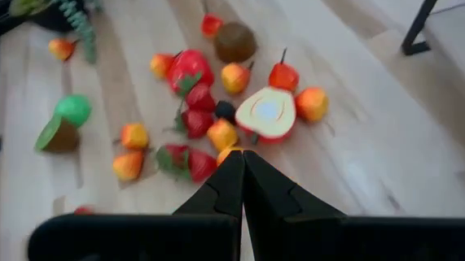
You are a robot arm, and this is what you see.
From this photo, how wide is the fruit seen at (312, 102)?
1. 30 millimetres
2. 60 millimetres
1.
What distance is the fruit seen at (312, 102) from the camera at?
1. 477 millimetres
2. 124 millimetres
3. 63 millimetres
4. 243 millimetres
4.
